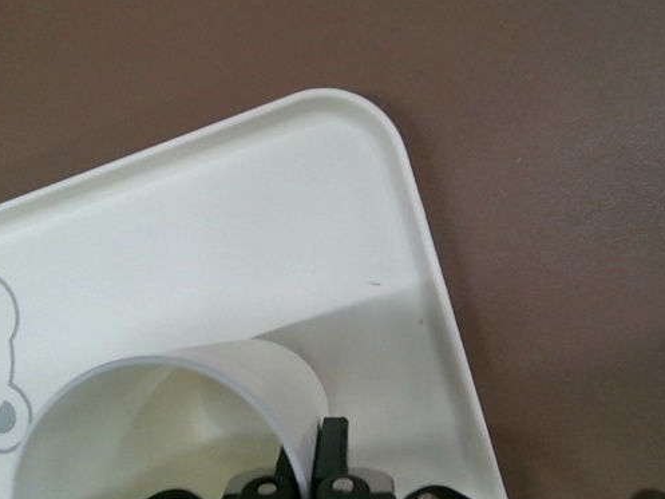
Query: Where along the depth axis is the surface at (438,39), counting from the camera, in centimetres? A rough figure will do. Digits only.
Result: 19
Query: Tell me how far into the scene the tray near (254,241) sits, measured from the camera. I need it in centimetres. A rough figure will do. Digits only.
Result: 21
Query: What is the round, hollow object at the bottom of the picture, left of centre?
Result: It looks like a white cup or similar open container.
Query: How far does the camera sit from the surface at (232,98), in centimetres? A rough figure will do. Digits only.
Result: 21
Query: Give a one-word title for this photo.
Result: Tableware
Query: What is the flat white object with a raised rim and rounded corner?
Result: It is a white tray.
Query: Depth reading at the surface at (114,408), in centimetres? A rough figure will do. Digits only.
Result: 17
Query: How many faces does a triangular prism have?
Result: Five faces
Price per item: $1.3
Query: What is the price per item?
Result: $1.3
